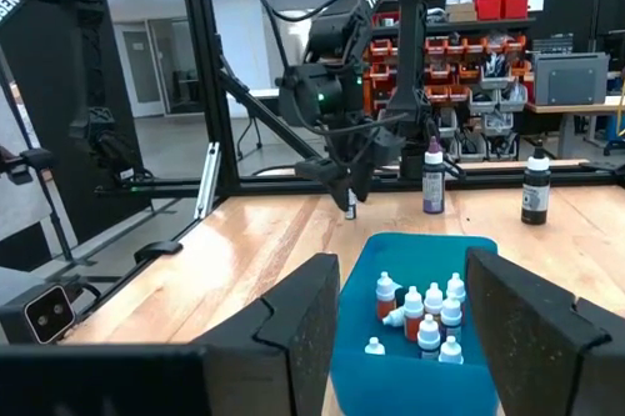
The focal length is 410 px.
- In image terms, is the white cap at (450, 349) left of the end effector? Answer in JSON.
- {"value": false}
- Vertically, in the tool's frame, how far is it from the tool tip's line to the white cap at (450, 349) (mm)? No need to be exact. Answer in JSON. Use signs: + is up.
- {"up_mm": -177}
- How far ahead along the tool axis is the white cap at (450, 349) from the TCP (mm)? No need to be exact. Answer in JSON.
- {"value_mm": 166}
